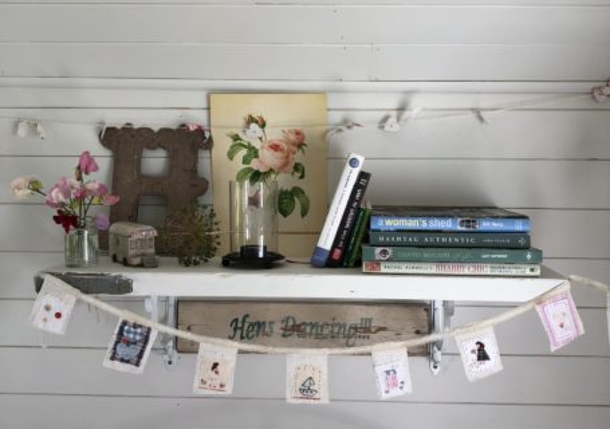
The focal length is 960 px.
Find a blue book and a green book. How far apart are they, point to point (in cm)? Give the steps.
Blue book: pixel (447, 219), depth ≈ 146.2 cm
Green book: pixel (451, 255), depth ≈ 145.3 cm
Difference in the image plane ≈ 5.5 cm
Depth difference = 146.2 - 145.3 = 0.9 cm
Straight-line distance = sqrt(difference in the image plane^2 + depth difference^2) = sqrt(5.5^2 + 0.9^2) = 5.6 cm
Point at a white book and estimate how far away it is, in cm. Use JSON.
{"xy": [337, 209], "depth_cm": 149.6}
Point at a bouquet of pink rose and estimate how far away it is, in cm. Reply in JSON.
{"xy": [71, 195], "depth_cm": 153.8}
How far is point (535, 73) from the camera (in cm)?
161.9
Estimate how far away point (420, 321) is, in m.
1.625
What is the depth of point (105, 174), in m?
1.661
